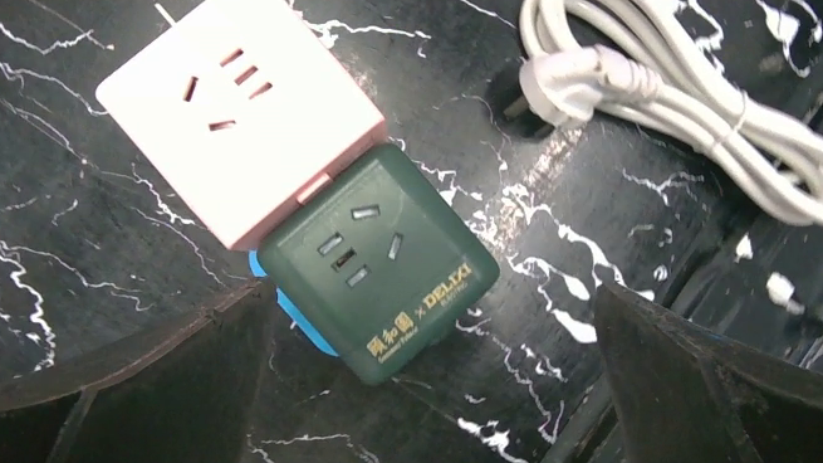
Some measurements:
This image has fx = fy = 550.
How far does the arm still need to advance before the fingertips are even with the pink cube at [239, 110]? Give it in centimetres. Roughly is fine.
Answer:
Approximately 4 centimetres.
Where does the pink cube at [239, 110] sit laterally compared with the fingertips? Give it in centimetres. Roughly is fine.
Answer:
5 centimetres to the left to line up with the pink cube at [239, 110].
